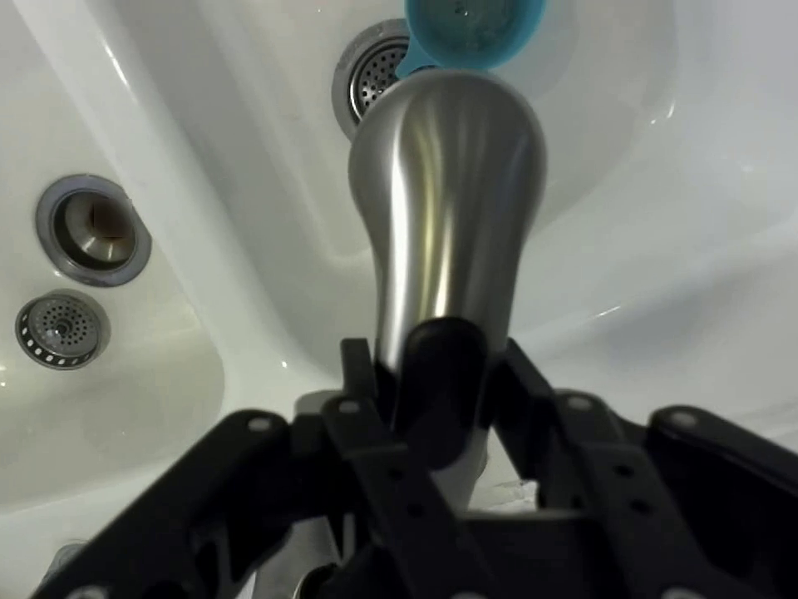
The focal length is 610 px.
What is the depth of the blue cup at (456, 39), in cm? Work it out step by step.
Actual span ≈ 8.5 cm
Edges: (410, 39), (528, 39)
Span in the image = 528 - 410 = 118 px
Distance = focal length · actual span / span in the image = 610 · 8.5 / 118 = 43.9 cm
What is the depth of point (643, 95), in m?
0.497
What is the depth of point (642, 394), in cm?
39.4
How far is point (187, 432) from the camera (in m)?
0.476
